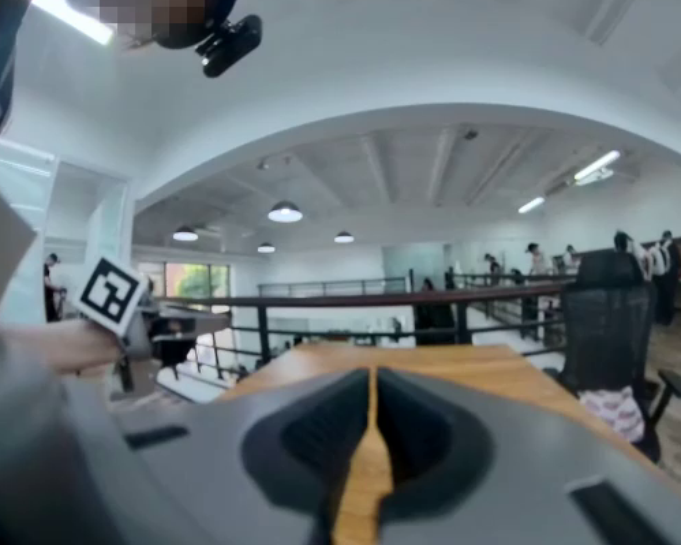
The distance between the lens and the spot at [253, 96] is 1.4 m.
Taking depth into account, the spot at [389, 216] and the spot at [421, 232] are 1.1 m apart.
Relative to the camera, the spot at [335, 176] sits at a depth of 4.8 m.
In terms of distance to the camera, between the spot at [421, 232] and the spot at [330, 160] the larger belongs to the spot at [421, 232].
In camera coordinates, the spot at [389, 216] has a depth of 6.3 m.
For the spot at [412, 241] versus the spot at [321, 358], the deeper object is the spot at [412, 241].
